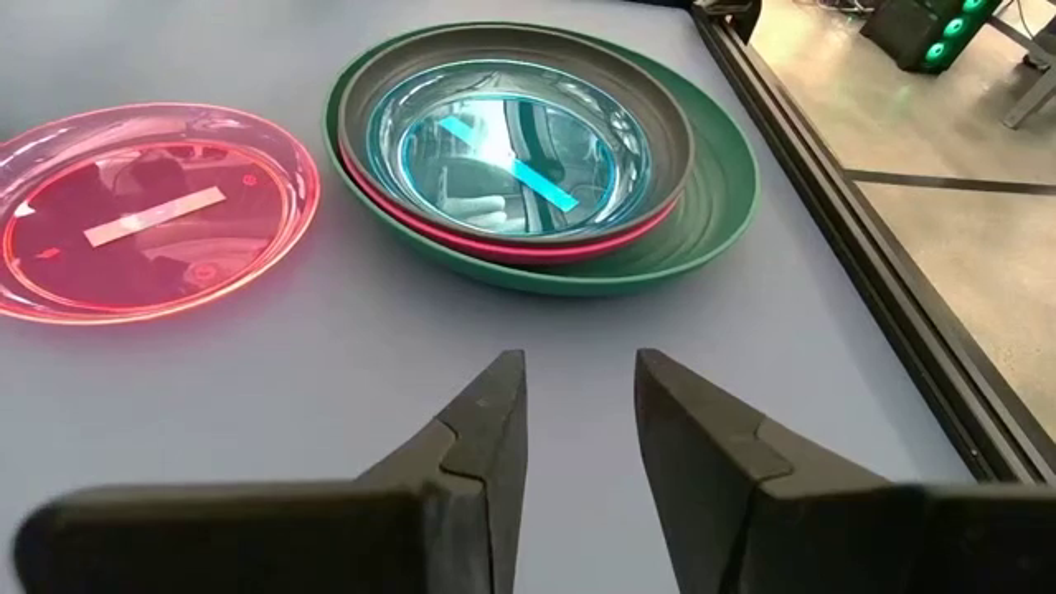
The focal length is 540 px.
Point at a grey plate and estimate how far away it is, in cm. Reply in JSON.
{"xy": [647, 86], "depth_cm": 34.7}
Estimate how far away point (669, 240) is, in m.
0.296
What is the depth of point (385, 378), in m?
0.242
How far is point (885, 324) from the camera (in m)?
0.305
